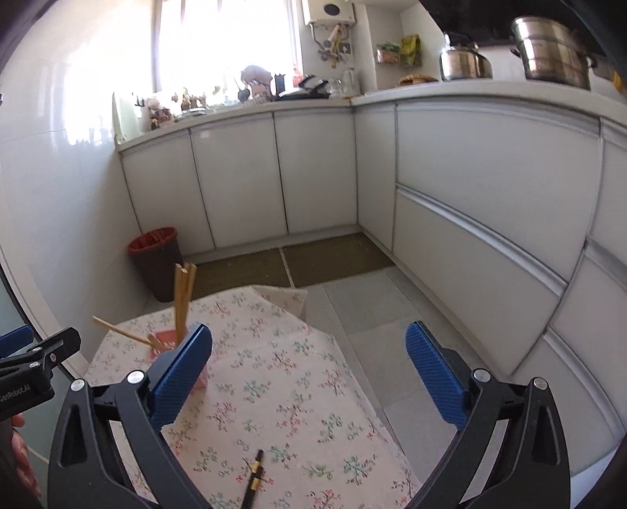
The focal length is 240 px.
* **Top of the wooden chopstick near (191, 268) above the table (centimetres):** 18.9
